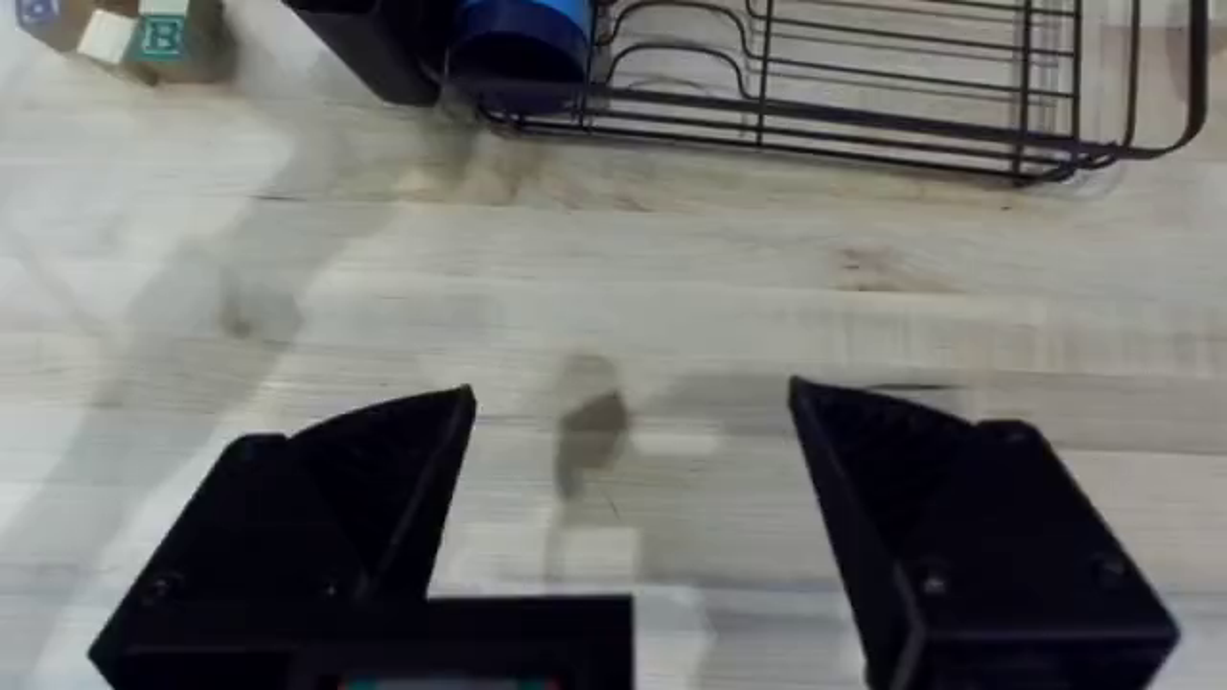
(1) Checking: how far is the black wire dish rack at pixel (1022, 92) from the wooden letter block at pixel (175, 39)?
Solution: 53.6cm
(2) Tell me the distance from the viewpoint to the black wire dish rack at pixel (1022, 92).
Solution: 45.5cm
